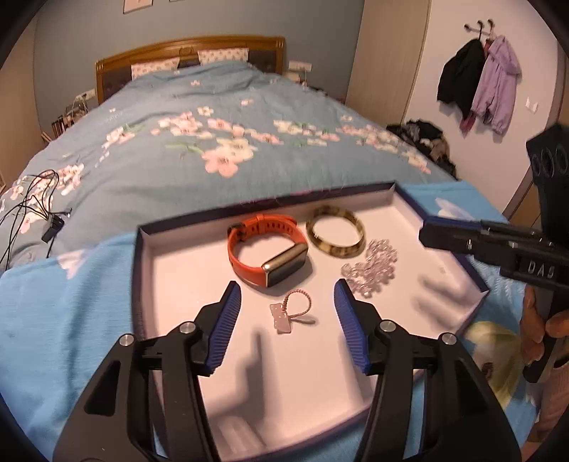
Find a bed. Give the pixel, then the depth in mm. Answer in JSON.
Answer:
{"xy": [199, 142], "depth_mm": 410}

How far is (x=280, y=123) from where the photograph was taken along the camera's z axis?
0.703 m

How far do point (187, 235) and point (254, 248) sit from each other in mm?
58

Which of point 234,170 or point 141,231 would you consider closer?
point 141,231

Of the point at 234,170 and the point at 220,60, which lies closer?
the point at 234,170

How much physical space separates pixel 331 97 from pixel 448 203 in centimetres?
238.0

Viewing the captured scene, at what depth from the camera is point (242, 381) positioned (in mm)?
111

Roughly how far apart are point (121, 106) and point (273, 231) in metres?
1.290

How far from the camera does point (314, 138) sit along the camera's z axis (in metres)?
0.624

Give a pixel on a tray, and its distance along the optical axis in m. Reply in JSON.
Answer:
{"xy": [171, 284], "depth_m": 0.150}

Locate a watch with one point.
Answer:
(267, 252)

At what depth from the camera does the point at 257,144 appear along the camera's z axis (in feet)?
1.553

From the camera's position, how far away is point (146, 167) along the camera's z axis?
0.332 m

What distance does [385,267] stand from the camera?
7.40 inches

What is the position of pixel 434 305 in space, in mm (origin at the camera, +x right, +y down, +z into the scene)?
(137, 71, 162)

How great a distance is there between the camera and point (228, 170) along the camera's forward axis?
0.371m

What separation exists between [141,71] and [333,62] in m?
1.892

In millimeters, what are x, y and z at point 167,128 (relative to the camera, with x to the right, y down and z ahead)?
(-297, -250, 444)

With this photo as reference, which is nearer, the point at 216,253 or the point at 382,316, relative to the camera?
the point at 382,316

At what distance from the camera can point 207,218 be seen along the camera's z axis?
6.70 inches
